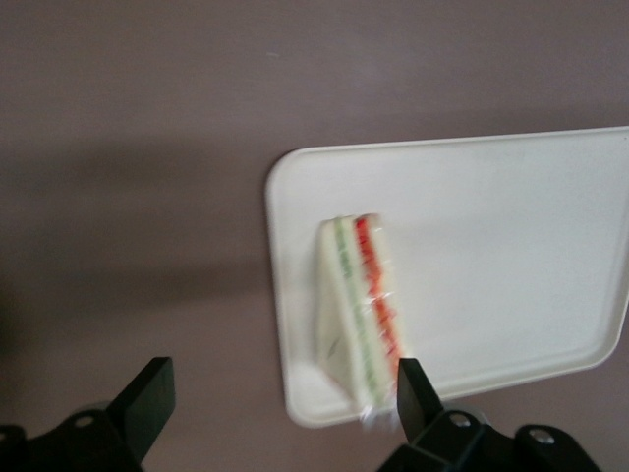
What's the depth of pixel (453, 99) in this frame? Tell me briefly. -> 310 mm, roughly.
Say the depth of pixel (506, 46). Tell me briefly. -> That's 306 mm.
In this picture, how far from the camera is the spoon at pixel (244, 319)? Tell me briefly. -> I'd need a view that shows the spoon, and this one doesn't.
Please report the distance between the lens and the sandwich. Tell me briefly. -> Maybe 321 mm.
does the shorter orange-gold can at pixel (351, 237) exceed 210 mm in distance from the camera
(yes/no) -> I don't see the shorter orange-gold can anywhere in the frame.
